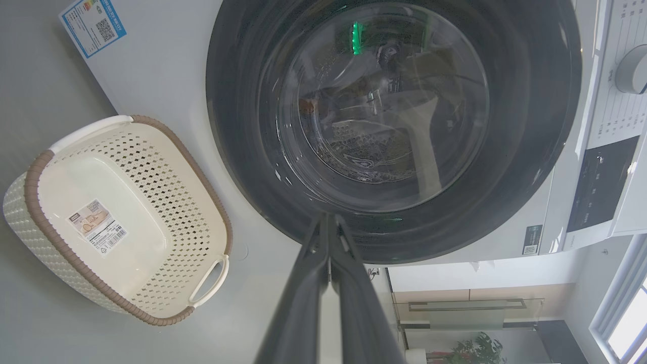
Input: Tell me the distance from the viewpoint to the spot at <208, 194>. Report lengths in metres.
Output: Approximately 0.432 m.
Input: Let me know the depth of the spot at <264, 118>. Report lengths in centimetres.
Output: Approximately 36.2 cm.
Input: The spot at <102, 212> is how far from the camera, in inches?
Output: Approximately 15.2 in.
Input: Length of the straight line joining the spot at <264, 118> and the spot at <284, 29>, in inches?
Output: Approximately 4.6 in.
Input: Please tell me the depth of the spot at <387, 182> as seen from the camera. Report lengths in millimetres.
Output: Approximately 410 mm.
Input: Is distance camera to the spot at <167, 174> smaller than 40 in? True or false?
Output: True.
